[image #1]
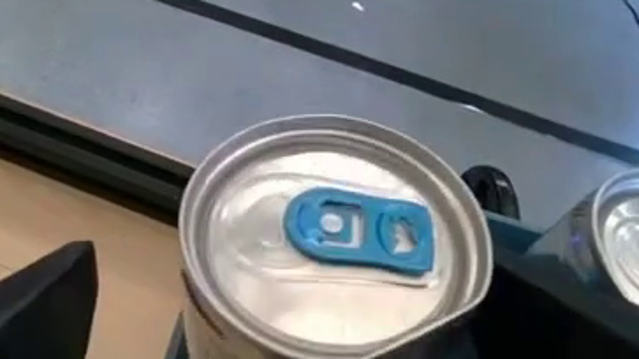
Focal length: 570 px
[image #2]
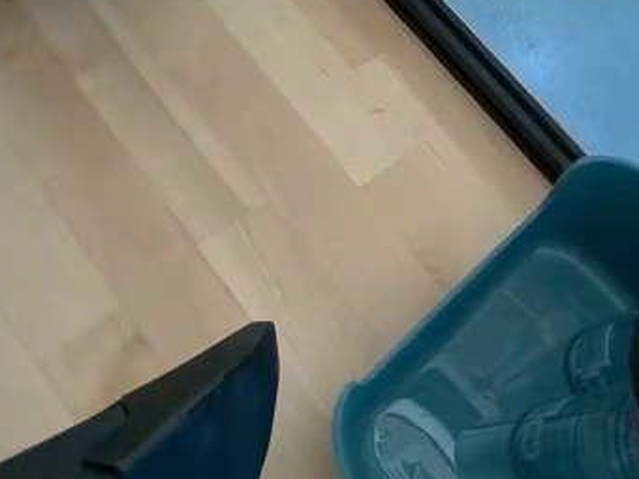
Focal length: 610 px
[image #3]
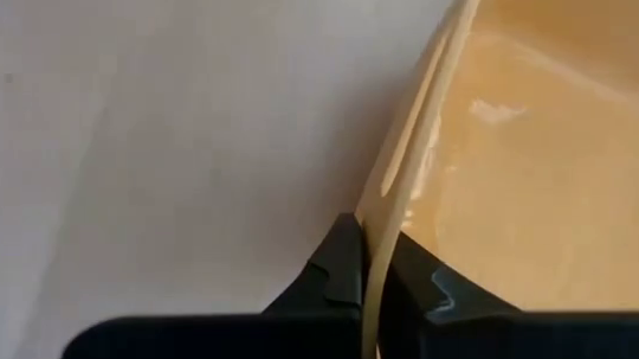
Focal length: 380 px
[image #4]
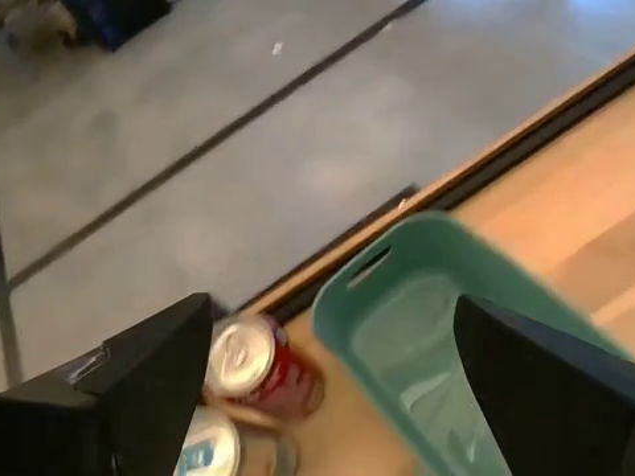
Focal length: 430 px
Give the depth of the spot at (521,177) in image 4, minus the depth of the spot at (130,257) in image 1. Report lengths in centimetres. 20.2
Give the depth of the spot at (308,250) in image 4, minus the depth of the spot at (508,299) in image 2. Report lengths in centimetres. 111.9
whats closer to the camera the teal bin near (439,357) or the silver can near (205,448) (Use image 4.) silver can
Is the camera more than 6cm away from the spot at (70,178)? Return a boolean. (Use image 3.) true
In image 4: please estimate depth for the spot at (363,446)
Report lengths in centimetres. 35.8
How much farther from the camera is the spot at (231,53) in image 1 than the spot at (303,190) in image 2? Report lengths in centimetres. 128.8
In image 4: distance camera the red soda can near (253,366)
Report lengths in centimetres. 30.0
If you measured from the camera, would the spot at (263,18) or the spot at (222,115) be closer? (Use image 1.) spot at (222,115)
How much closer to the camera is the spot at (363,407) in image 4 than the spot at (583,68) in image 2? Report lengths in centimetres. 107.4
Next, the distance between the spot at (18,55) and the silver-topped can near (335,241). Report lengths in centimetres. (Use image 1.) 157.5
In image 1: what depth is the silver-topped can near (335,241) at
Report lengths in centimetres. 9.5
